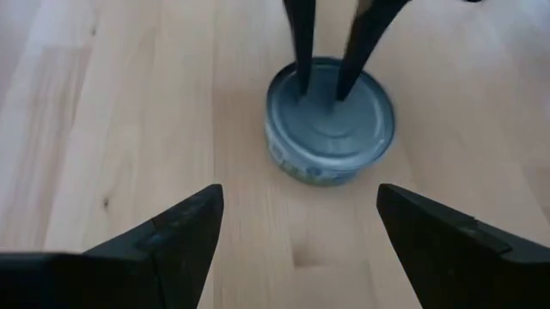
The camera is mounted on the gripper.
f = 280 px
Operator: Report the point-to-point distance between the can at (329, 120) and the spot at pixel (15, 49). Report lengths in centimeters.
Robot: about 23.9cm
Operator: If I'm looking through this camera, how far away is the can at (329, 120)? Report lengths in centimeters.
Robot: about 17.4cm
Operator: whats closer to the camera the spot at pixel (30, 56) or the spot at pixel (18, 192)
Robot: the spot at pixel (18, 192)
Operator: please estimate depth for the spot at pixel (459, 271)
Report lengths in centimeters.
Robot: about 6.8cm
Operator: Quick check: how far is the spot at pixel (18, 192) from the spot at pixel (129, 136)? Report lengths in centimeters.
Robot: about 6.9cm
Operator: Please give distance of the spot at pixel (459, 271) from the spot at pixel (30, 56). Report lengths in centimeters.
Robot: about 28.7cm
